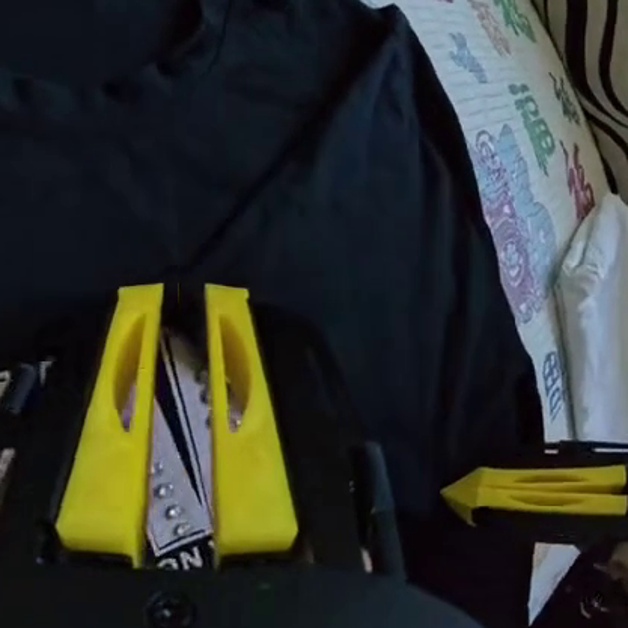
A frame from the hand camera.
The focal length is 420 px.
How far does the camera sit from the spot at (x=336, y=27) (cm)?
About 26.0 cm
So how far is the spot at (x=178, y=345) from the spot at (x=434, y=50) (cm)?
About 35.3 cm
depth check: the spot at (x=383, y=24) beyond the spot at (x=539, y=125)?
No
